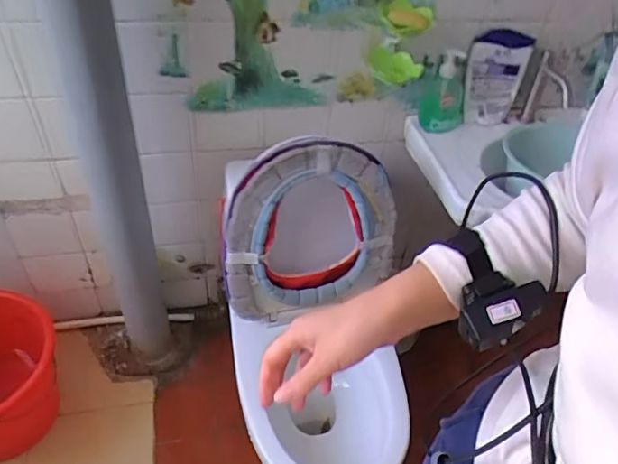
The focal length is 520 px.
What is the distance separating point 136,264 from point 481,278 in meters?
1.153

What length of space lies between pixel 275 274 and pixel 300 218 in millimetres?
141

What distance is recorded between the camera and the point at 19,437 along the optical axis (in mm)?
1251

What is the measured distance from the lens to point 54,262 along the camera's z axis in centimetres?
129.7

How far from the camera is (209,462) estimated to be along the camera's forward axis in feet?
4.353

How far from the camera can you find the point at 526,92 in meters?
1.249

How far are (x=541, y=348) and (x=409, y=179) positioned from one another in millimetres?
977

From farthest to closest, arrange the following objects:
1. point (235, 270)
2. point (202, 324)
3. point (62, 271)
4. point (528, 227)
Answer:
point (202, 324)
point (62, 271)
point (235, 270)
point (528, 227)

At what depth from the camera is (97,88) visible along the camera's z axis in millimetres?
920

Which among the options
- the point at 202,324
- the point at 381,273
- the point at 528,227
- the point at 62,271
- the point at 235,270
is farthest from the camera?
the point at 202,324

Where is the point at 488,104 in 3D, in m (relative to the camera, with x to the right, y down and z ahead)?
(0.430, -0.306, 1.251)

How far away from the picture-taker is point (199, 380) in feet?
4.734

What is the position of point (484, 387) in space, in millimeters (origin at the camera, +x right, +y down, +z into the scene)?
(187, 167, 560)

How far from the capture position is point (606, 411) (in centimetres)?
23.4

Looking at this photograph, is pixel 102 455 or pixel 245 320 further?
pixel 102 455

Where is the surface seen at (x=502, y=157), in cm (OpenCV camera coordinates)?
(44.2, -17.0, 119.7)

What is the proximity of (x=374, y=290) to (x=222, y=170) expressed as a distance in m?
0.878

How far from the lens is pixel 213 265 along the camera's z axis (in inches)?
59.05

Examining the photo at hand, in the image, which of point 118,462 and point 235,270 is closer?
point 235,270

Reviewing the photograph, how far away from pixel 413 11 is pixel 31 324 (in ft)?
3.820

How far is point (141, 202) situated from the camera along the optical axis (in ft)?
4.178

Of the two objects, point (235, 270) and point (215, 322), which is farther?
point (215, 322)

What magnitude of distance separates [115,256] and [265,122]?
1.740ft
